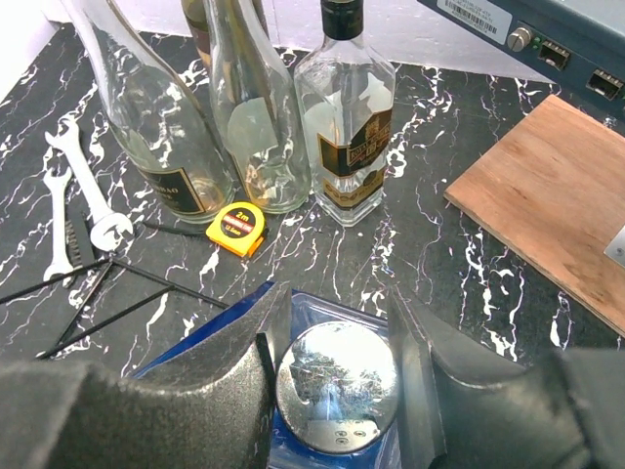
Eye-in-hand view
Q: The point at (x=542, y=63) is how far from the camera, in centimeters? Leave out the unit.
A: 21.8
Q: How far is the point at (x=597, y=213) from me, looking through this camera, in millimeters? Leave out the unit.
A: 450
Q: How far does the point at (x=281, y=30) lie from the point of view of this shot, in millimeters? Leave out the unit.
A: 620
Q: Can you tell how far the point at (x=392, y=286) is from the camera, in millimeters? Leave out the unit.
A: 448
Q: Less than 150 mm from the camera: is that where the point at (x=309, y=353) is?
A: yes
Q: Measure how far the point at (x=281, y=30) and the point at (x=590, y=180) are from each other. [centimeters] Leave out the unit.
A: 46.1
